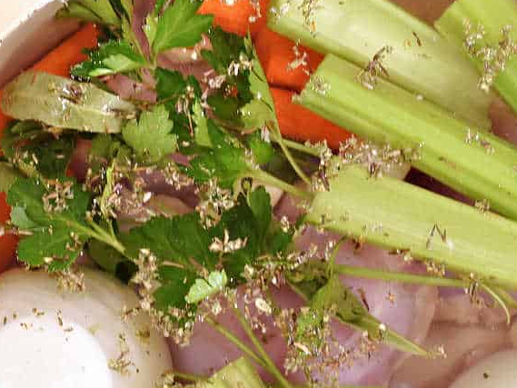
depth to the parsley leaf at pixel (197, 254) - 41 cm
